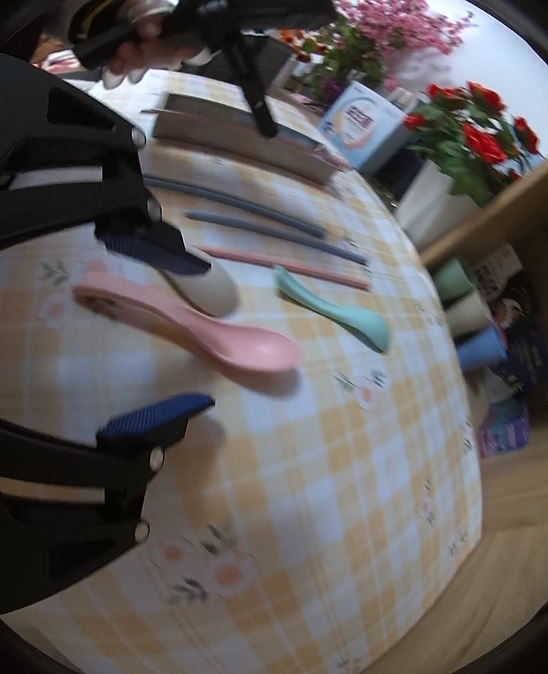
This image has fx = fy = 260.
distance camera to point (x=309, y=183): 33.4 cm
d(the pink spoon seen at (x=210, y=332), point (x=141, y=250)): 7.9 cm
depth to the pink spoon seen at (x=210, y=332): 15.1 cm
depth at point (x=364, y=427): 19.6 cm
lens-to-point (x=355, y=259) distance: 29.5 cm
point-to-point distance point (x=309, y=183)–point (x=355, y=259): 14.3 cm
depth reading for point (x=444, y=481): 23.1 cm
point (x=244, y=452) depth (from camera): 14.2 cm
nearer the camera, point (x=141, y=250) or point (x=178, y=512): point (x=141, y=250)
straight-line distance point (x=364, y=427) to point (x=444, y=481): 18.0 cm
